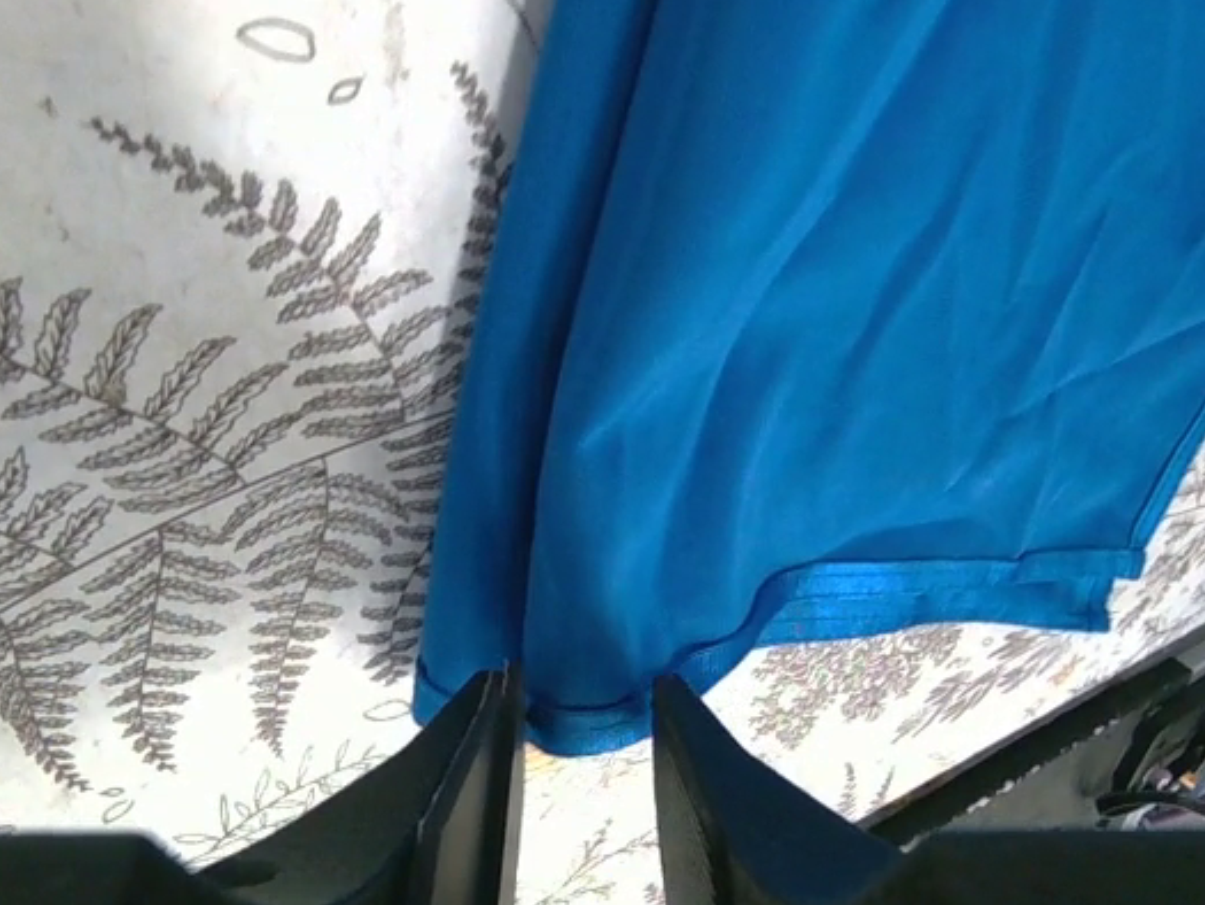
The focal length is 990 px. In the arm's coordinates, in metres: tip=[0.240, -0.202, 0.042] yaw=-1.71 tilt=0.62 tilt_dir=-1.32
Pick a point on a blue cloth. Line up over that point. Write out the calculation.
Blue cloth: pixel (910, 237)
Going straight down, the gripper lands at: (521, 617)
Gap right in the image ≈ 0.091 m
Gap up in the image ≈ 0.041 m
Image right, in the arm's axes = (cos(yaw), sin(yaw)) = (cos(-1.71), sin(-1.71)) = (-0.139, -0.990)
Image up, in the arm's axes = (-sin(yaw), cos(yaw)) = (0.990, -0.139)
Move = gap right × image right + gap up × image up = 0.091 × (-0.139, -0.990) + 0.041 × (0.990, -0.139) = (0.028, -0.096) m
New position = tip + move = (0.240, -0.202) + (0.028, -0.096) = (0.268, -0.298) m
Distance to move = √(0.028² + (-0.096)²) = 0.100 m
Lined up before moving (within 0.02 m)? 0.100 ≥ 0.02, so no
